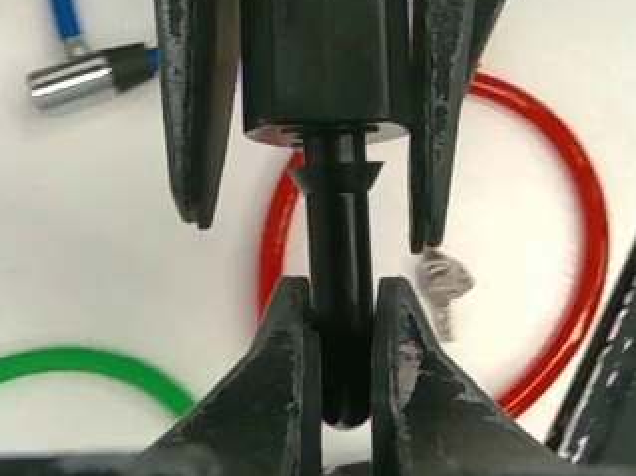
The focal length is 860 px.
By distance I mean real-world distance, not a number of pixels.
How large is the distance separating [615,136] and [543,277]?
8.6 cm

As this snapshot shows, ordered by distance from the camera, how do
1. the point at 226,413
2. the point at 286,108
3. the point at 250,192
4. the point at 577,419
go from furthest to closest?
the point at 250,192 → the point at 577,419 → the point at 286,108 → the point at 226,413

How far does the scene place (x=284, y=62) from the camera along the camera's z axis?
10.9cm

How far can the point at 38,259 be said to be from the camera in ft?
1.42

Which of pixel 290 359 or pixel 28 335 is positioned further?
pixel 28 335

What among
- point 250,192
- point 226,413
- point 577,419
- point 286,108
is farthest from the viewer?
point 250,192

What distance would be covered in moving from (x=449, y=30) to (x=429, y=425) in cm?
5.9

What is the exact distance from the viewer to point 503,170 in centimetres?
43.9

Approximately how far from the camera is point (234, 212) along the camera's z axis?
1.433 ft

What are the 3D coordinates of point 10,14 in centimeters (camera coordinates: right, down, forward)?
(-16.3, -11.9, 46.1)

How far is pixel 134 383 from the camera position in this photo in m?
0.41

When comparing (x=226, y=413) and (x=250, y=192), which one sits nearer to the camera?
(x=226, y=413)

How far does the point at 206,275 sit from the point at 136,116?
0.09 meters

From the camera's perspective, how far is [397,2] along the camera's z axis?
0.11 metres

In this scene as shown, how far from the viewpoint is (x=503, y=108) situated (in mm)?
445

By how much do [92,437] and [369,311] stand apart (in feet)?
1.06

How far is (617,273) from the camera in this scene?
42.7 cm

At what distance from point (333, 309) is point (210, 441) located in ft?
0.15

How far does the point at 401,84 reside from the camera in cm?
11.3

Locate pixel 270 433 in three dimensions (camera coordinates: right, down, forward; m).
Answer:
(-0.004, 0.018, 0.083)

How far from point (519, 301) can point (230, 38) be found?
0.32m

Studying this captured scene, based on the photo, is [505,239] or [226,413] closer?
[226,413]

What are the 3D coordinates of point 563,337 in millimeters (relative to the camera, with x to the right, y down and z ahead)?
(118, 48, 413)
